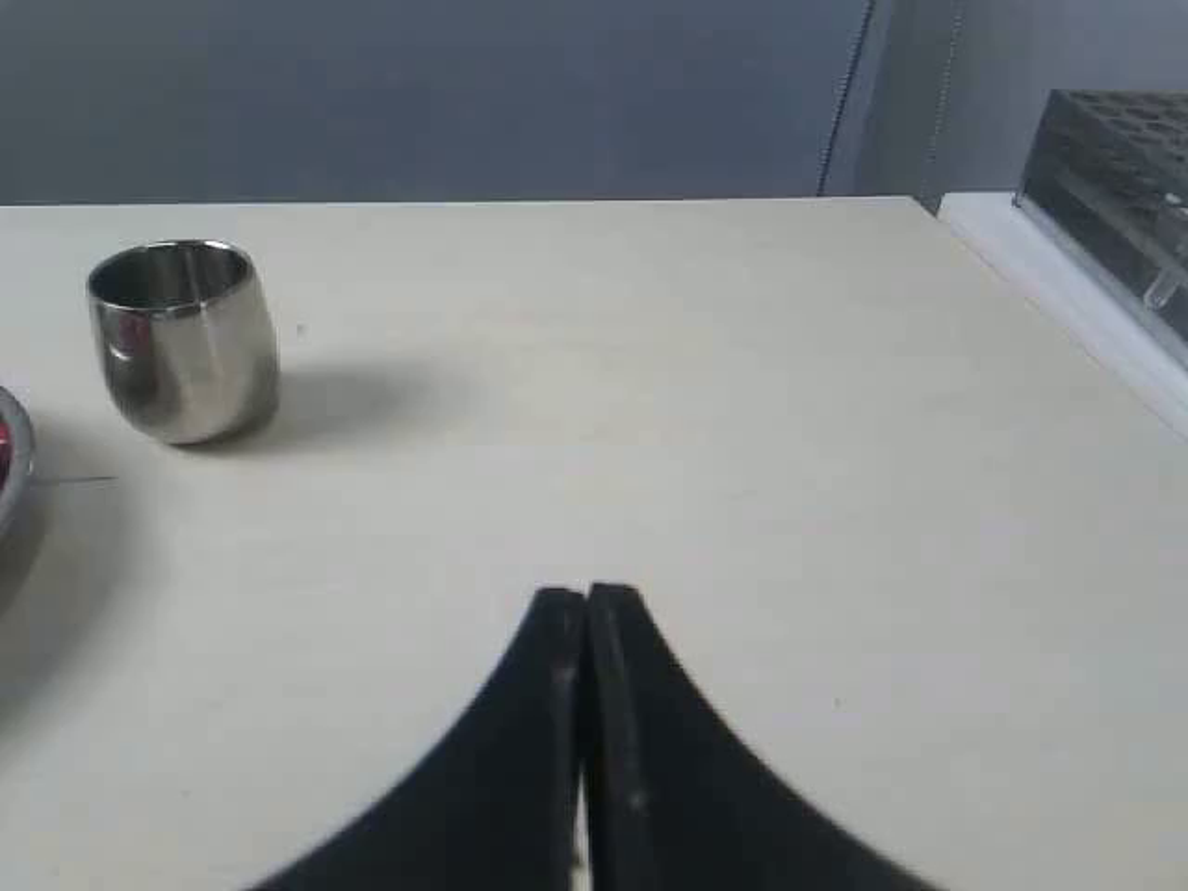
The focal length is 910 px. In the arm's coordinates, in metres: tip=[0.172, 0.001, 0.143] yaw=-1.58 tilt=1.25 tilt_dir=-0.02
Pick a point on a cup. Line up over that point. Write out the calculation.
Cup: at (182, 344)
Where the gripper would land: below the image
Offset right in the image ~ -0.163 m
Offset up in the image ~ 0.242 m
Image right, in the arm's axes = (cos(yaw), sin(yaw)) = (cos(-1.58), sin(-1.58)) = (-0.009, -1.000)
Image up, in the arm's axes = (-sin(yaw), cos(yaw)) = (1.000, -0.009)
Move = offset right * image right + offset up * image up = -0.163 * (-0.009, -1.000) + 0.242 * (1.000, -0.009) = (0.243, 0.161) m
Target = tip + move = (0.172, 0.001) + (0.243, 0.161) = (0.415, 0.162) m
Length of the move = sqrt(0.243**2 + 0.161**2) = 0.291 m
Already lined up (within 0.02 m)? 0.291 >= 0.02, so no
